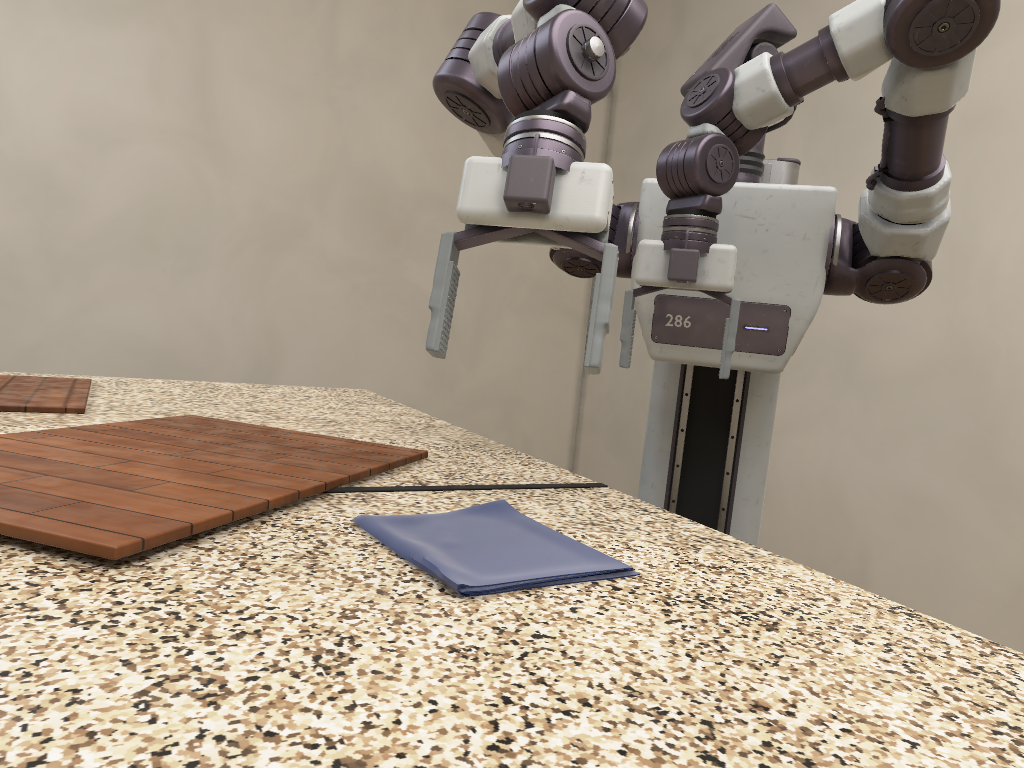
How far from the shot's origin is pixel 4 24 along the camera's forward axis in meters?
2.205

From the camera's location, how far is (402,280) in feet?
9.455

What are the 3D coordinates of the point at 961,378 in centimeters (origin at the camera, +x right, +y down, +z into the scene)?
(112.9, -1.4, 185.4)

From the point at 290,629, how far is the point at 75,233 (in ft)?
7.775

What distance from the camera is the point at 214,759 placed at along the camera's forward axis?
12.23 inches

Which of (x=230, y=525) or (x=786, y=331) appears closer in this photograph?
(x=230, y=525)

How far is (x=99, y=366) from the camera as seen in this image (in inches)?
95.47

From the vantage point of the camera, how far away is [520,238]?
0.568 m

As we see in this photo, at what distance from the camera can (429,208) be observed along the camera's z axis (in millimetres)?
2901

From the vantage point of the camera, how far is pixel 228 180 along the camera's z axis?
2.545 m

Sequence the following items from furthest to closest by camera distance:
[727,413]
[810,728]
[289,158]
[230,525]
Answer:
[289,158]
[727,413]
[230,525]
[810,728]

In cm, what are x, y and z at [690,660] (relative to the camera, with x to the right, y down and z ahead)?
(11.0, 17.0, 45.5)

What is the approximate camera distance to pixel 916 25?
70.8 cm

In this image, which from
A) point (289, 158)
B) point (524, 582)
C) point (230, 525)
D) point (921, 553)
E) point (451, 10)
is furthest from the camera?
point (451, 10)

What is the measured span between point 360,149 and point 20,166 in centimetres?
108.0

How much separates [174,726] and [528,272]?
113.73 inches

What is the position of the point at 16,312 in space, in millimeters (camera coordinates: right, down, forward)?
(-1544, -223, 2301)

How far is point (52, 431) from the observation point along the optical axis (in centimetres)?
89.1

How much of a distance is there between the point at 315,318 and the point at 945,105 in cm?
229.5

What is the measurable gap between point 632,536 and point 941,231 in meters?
0.566

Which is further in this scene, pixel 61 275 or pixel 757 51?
pixel 61 275

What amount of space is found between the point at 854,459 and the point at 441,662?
6.464 feet

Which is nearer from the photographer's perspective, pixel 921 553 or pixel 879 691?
pixel 879 691
